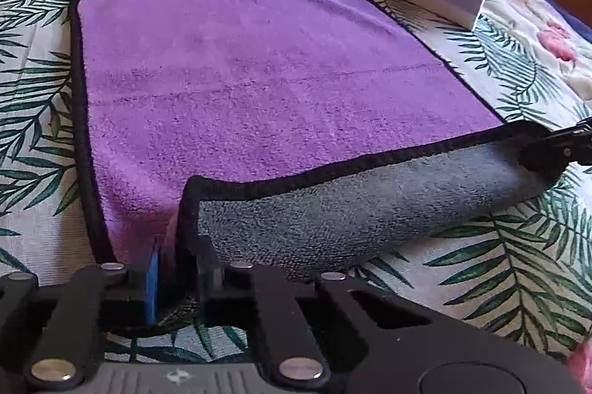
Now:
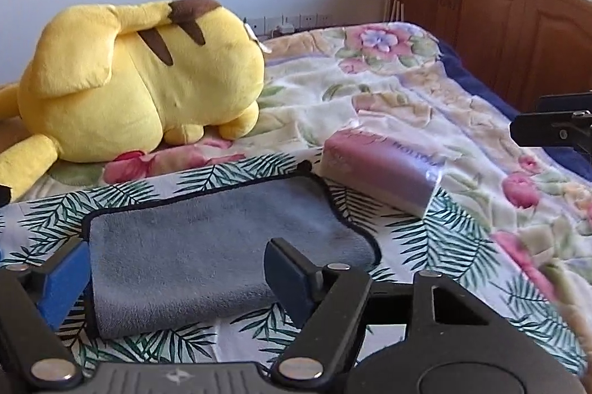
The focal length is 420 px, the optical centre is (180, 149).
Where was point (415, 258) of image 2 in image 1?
[475, 60]
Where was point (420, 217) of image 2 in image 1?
[469, 28]
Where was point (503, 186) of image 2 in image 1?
[539, 37]
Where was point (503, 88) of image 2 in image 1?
out of view
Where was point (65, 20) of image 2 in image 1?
out of view
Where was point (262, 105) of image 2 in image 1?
out of view
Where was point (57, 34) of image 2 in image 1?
out of view
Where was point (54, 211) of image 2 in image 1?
out of view
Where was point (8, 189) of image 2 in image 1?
out of view
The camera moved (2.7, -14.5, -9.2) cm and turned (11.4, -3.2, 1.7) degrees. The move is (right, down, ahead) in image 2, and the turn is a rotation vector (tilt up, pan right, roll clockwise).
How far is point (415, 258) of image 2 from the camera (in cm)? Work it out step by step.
Same point in image 1: (475, 60)
Lens distortion: too large to triangulate
Estimated depth ≈ 38.6 cm
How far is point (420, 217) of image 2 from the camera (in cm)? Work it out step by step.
Same point in image 1: (469, 28)
Lens distortion: too large to triangulate
Estimated depth ≈ 43.4 cm
